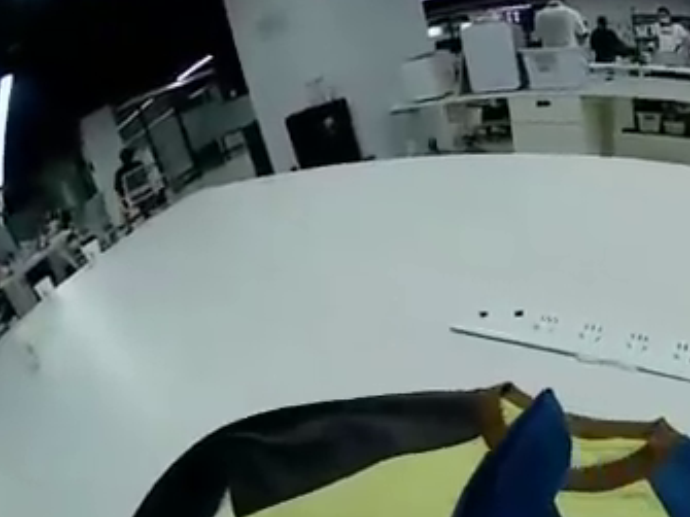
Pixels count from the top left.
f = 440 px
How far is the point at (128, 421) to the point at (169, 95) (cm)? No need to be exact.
Close to 636 centimeters.
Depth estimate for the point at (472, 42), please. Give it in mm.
Roughly 2030 millimeters from the viewpoint.
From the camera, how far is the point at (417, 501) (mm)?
Roughly 235 millimeters from the viewpoint.
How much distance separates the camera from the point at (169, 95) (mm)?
Roughly 5724 millimeters from the viewpoint.
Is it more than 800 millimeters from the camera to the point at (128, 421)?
no
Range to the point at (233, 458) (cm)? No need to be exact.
It's about 30 centimeters away.
